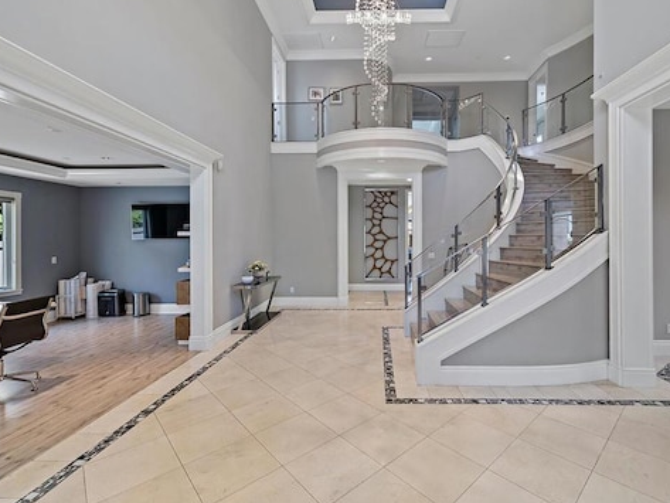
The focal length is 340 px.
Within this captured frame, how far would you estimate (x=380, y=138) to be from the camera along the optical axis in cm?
630

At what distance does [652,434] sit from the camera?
252 cm

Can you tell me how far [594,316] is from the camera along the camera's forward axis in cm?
335

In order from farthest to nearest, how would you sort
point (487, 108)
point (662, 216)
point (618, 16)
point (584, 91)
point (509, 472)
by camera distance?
1. point (487, 108)
2. point (584, 91)
3. point (662, 216)
4. point (618, 16)
5. point (509, 472)

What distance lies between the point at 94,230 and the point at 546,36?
11087 millimetres

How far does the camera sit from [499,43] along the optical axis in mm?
7433

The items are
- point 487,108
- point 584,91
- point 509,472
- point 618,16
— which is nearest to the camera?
point 509,472

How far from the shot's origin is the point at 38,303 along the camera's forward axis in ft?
14.0

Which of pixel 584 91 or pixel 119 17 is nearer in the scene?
pixel 119 17

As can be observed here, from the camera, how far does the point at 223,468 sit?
250 centimetres

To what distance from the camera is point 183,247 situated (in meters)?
7.72

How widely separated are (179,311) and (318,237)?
3.38 metres

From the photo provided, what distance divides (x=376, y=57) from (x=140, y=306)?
24.9ft

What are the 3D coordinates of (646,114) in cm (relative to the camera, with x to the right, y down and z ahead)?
(316, -139, 300)

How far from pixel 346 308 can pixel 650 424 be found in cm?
530

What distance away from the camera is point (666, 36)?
2526mm

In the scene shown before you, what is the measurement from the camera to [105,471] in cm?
255

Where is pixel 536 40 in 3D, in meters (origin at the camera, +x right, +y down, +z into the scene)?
(4.81, -5.02, 7.22)

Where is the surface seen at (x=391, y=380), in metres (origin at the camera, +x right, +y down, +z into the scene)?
(0.65, 1.39, 3.72)

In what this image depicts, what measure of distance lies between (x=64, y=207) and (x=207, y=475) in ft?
24.3

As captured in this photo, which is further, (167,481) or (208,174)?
(208,174)

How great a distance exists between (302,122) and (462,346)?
610cm

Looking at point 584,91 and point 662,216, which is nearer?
point 662,216
